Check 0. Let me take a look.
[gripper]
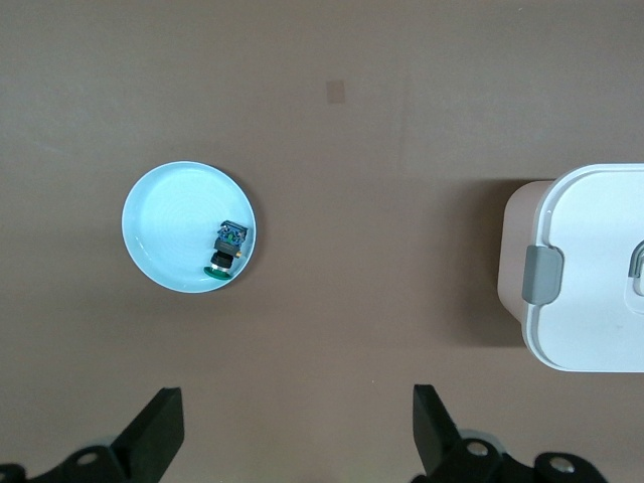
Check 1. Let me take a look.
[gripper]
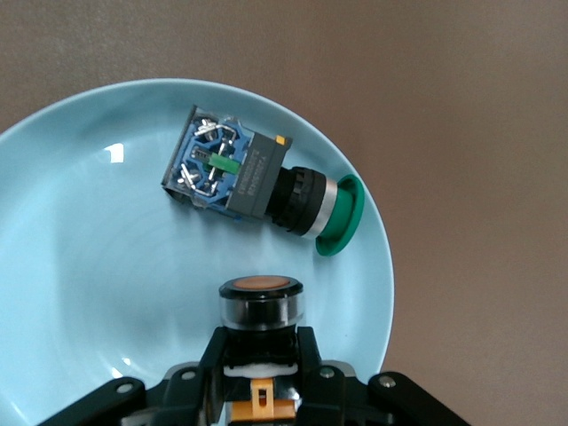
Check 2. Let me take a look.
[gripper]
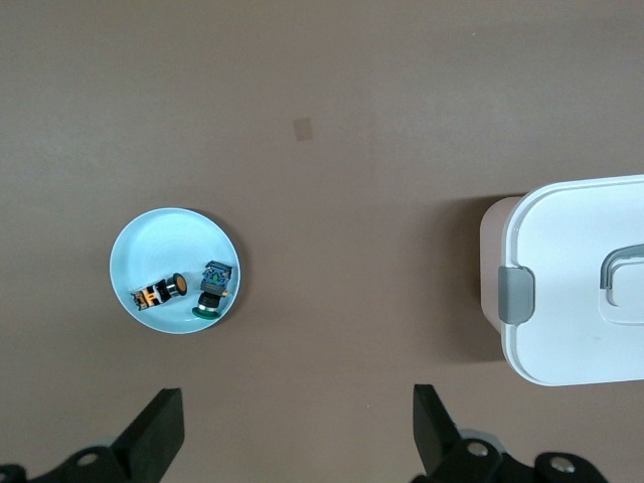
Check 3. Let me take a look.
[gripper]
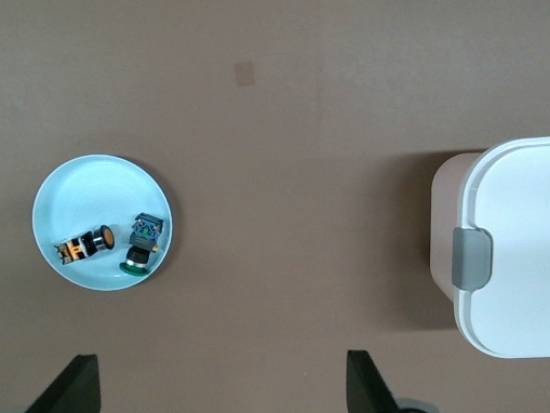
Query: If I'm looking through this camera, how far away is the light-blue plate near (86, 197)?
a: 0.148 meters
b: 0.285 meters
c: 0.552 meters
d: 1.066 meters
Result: c
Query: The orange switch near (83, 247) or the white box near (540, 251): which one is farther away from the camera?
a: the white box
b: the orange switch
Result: b
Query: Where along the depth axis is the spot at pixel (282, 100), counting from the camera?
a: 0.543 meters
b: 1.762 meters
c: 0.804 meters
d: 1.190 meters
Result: a
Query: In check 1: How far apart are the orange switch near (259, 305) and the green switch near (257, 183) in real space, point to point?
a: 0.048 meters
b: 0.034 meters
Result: a
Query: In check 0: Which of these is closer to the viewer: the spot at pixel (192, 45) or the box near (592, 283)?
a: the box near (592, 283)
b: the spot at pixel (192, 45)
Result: a
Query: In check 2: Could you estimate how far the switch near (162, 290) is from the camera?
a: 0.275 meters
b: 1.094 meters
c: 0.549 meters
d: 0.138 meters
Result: c
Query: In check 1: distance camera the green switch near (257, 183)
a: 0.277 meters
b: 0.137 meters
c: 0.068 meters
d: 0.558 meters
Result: b
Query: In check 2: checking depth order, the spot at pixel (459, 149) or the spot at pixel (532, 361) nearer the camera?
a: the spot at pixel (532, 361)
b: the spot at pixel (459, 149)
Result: a
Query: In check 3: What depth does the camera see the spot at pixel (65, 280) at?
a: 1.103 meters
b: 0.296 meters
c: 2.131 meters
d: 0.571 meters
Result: d
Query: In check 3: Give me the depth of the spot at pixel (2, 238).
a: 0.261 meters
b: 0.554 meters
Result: b
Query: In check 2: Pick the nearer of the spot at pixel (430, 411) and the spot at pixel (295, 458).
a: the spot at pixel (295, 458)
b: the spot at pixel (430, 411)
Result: b
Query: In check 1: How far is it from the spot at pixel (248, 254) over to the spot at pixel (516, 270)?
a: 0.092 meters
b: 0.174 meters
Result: b
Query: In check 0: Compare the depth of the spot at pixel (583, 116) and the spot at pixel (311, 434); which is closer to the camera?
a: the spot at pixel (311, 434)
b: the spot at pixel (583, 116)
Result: b
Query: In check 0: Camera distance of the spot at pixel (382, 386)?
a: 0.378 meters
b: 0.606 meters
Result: b
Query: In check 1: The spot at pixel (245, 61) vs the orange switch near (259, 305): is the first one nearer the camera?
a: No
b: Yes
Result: a
